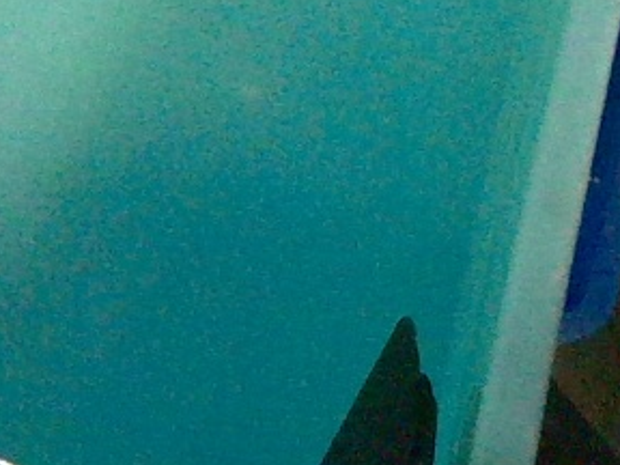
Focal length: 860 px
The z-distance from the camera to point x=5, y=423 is 0.160m.
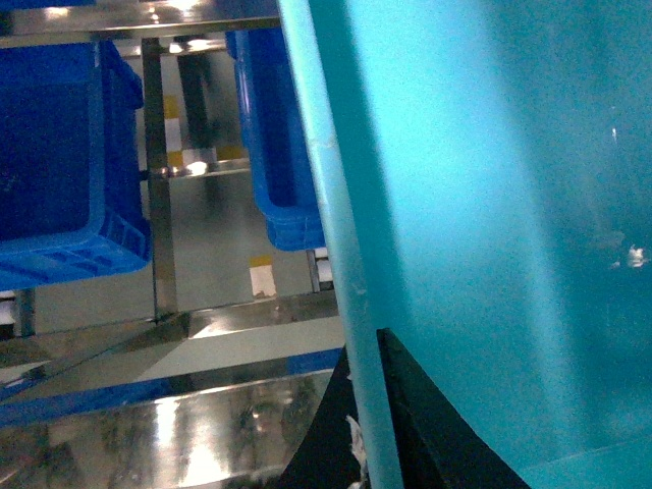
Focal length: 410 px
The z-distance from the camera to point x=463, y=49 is 0.164m.
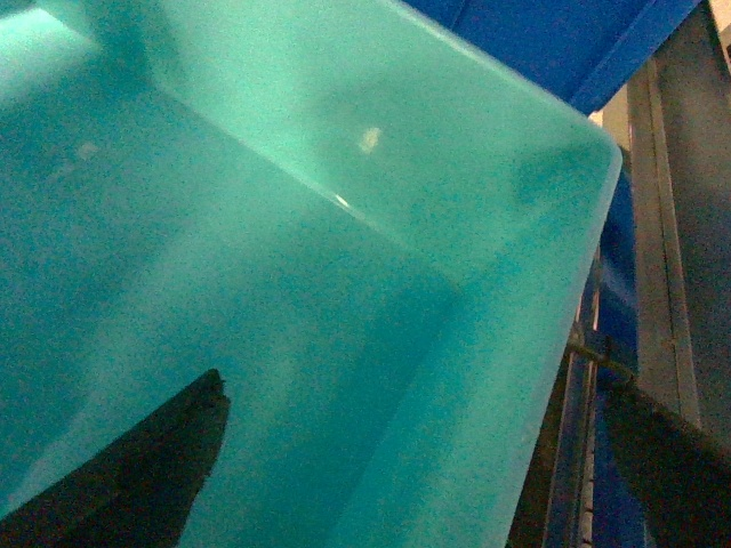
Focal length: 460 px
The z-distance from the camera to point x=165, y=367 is 0.177m.
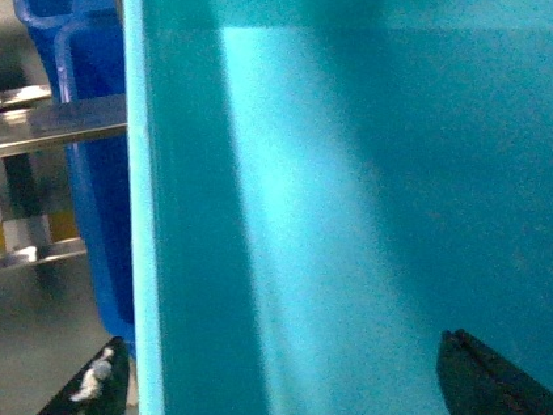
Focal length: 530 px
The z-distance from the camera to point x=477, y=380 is 0.089m.
